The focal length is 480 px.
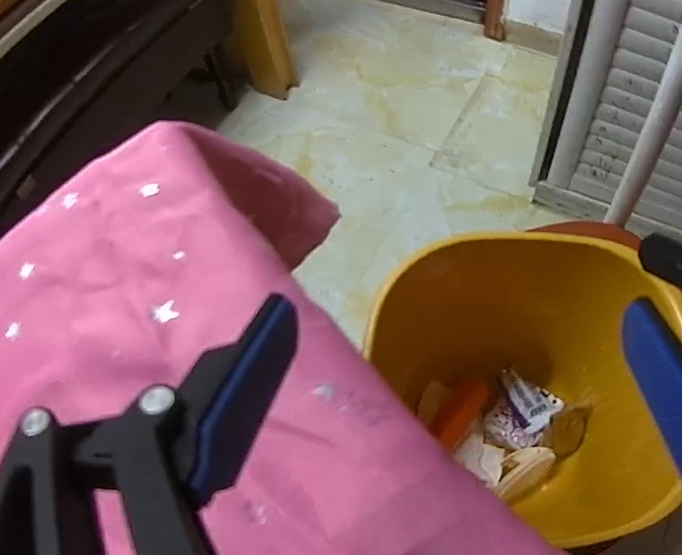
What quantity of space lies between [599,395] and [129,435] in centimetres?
42.7

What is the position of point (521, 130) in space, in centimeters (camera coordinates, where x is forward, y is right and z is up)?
(125.0, 51.0, 41.6)

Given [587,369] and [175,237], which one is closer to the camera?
[175,237]

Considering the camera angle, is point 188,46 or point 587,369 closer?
point 587,369

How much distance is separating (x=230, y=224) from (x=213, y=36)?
1092 millimetres

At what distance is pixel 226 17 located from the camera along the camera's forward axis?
110.5cm

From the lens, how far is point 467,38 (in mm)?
1474

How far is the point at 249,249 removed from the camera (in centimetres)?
21.2

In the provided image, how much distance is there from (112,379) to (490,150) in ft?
4.024

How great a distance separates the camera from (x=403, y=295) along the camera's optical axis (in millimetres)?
343

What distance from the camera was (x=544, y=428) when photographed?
430 millimetres

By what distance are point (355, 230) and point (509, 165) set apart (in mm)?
449

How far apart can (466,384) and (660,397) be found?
15.36 inches

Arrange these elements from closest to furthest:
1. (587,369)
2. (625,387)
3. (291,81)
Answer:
(625,387)
(587,369)
(291,81)

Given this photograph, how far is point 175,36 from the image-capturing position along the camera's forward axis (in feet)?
3.246

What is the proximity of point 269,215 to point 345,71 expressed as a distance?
127.9 centimetres

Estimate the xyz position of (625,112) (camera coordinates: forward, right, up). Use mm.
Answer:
(714, 509, 290)

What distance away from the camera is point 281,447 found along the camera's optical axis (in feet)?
0.544

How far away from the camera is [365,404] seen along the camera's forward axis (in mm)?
170

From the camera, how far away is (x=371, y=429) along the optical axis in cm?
16.5

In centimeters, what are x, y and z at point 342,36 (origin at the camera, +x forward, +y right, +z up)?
(156.0, -2.5, 84.5)

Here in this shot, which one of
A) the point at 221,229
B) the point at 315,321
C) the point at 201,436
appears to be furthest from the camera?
the point at 221,229

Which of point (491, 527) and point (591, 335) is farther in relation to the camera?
point (591, 335)
